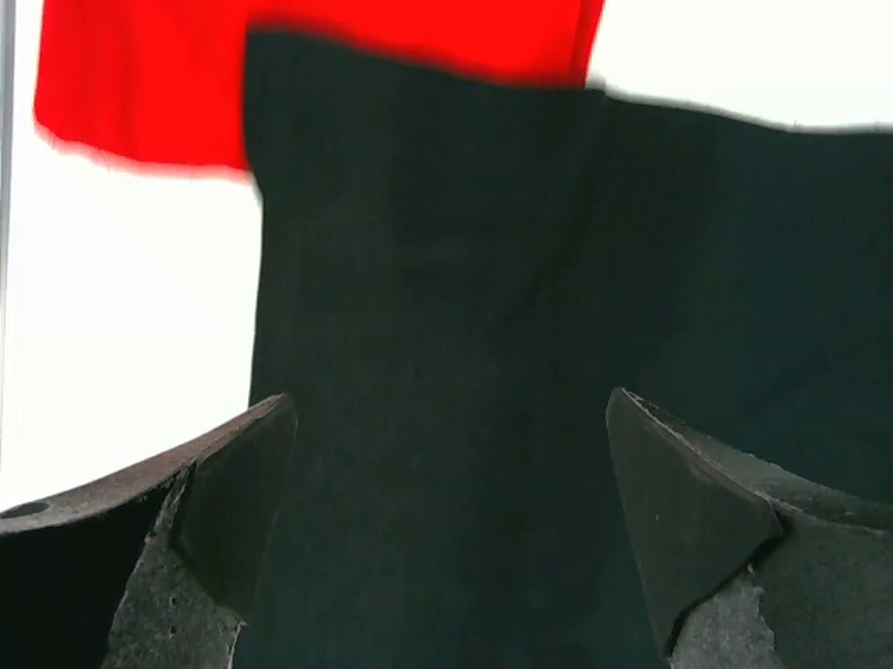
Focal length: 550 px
the black cloth at 461,279 sideways correction:
Right: 6 millimetres
the black cloth at 461,279 z-depth:
294 millimetres
TCP approach offset of the folded red t-shirt at 141,84:
185 millimetres
fingertip-to-folded red t-shirt at 141,84 lateral offset:
Left: 152 millimetres
